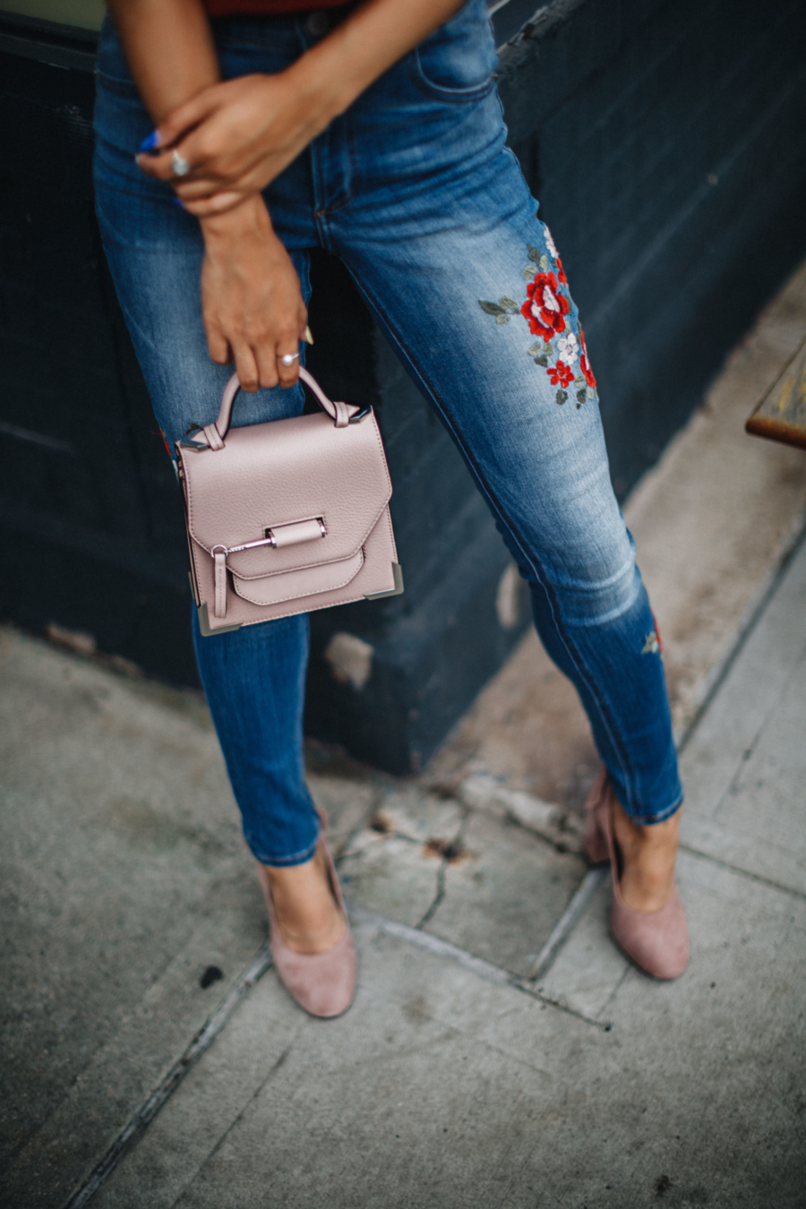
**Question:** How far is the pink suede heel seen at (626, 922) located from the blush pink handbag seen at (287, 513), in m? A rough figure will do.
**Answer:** Looks like 0.61 meters.

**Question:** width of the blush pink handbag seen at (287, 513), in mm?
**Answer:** Approximately 234 millimeters.

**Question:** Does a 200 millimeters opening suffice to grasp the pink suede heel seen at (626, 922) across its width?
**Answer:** yes

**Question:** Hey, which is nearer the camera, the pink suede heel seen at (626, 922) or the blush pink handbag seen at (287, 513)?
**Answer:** Going with the blush pink handbag.

